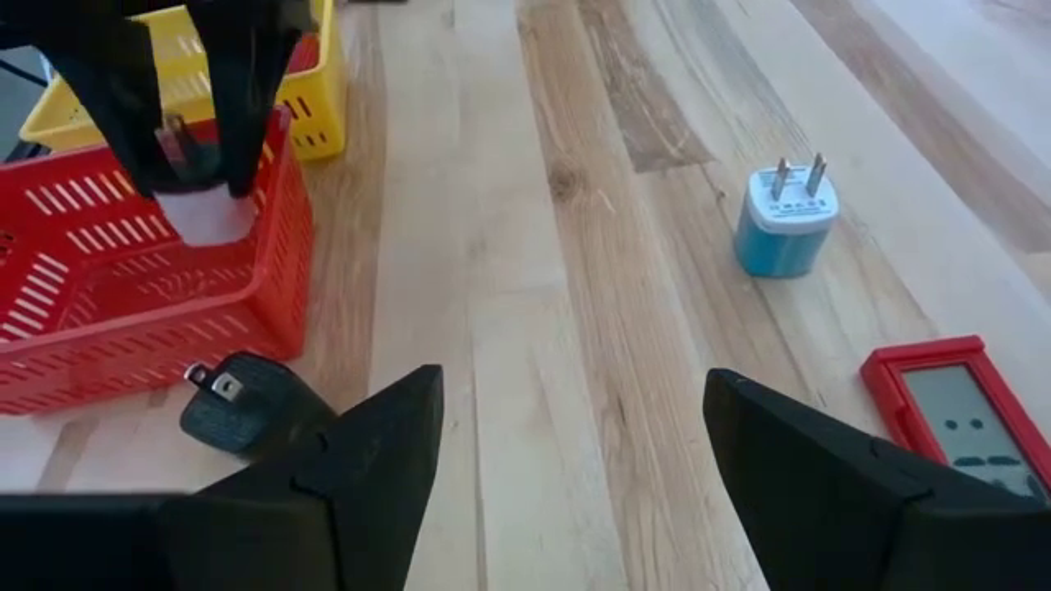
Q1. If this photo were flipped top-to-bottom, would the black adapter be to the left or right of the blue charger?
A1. Left.

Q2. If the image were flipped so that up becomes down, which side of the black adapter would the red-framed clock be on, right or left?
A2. Right.

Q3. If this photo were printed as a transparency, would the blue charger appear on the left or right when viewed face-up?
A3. Right.

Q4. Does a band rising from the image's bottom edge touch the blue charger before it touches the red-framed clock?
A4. No.

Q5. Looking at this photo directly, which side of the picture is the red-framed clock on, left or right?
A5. Right.

